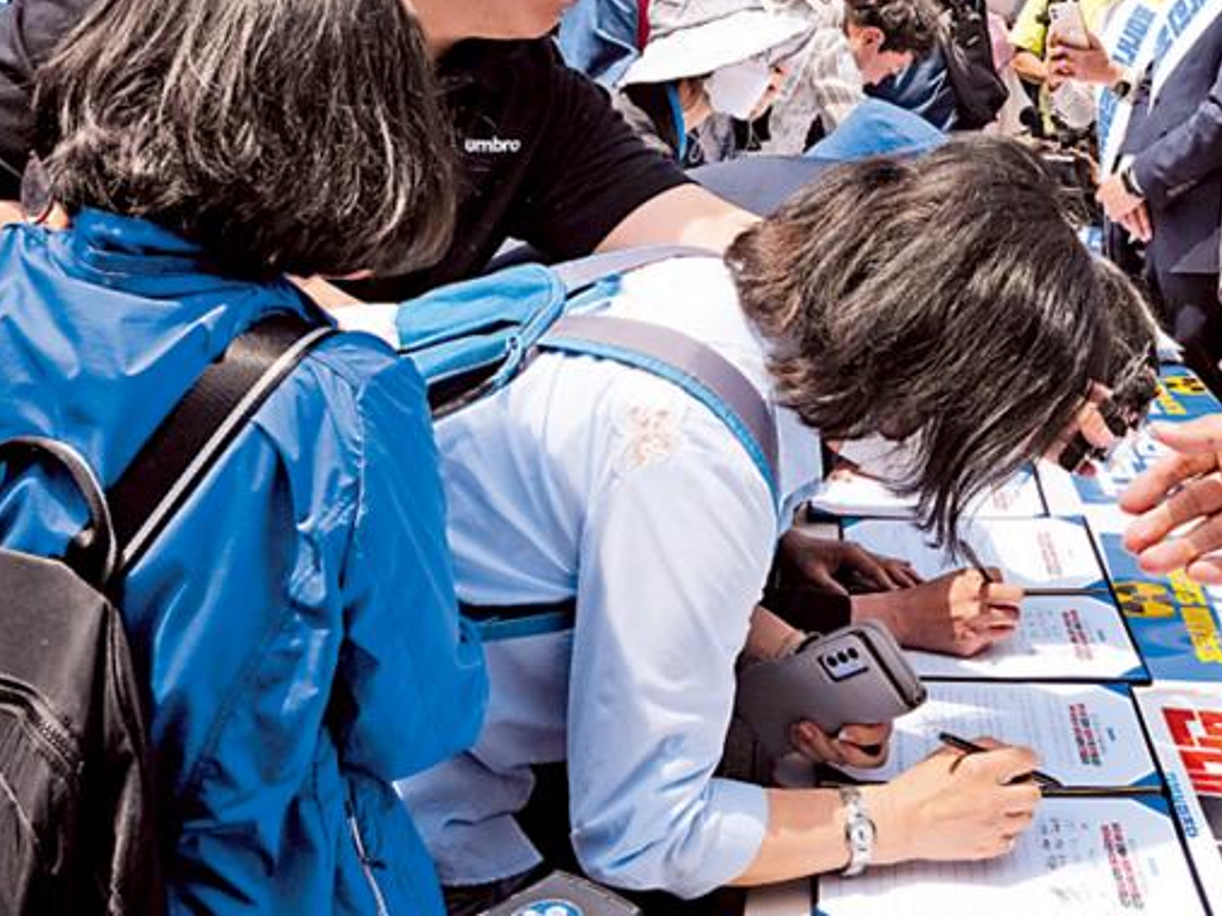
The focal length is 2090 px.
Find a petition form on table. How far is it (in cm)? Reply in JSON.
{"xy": [1037, 726], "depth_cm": 202.0}
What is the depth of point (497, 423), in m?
1.816
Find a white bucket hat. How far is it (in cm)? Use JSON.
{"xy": [709, 25], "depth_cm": 301.8}
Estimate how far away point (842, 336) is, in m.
1.817
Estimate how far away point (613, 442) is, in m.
1.777
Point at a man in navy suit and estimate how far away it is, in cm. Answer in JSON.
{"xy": [1213, 68], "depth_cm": 365.6}
